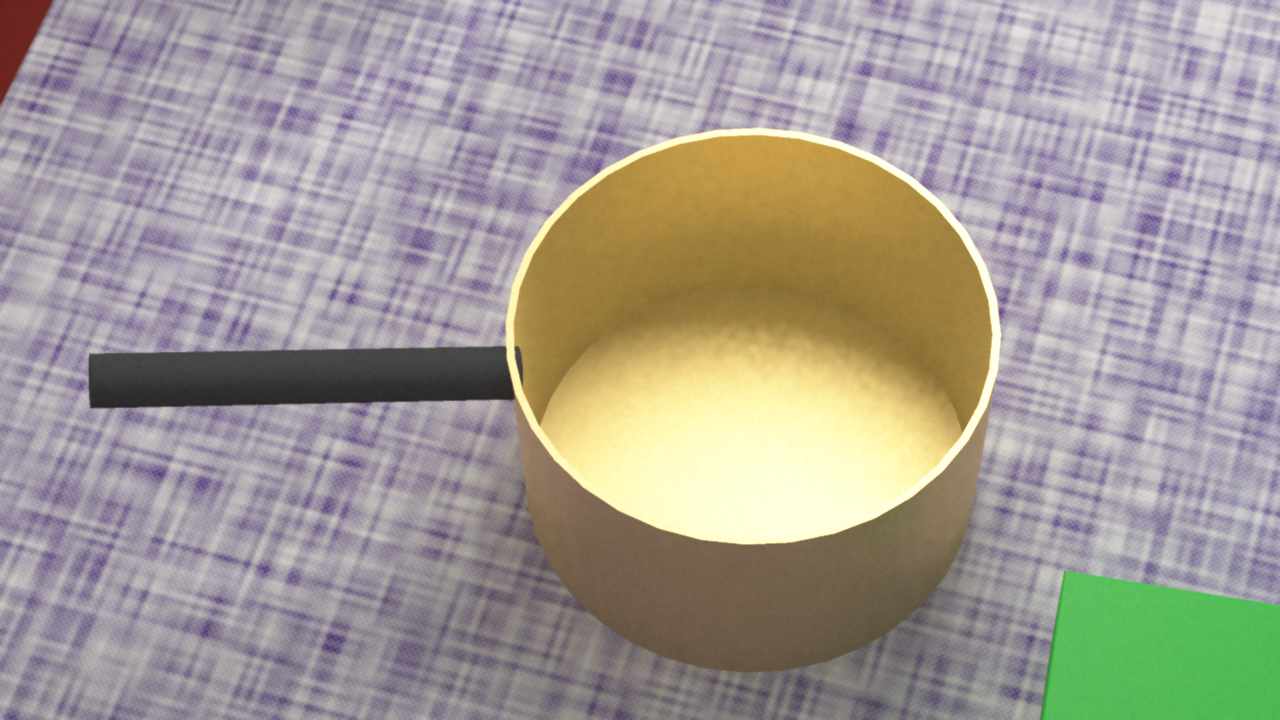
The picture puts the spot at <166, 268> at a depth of 1.55 meters.
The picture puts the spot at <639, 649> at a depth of 1.44 meters.
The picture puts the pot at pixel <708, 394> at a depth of 1.50 meters.
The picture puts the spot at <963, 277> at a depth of 1.43 meters.
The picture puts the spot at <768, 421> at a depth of 1.50 meters.
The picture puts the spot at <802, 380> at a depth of 1.51 meters.
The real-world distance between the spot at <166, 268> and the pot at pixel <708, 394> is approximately 0.25 meters.
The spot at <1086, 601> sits 1.37 meters from the camera.
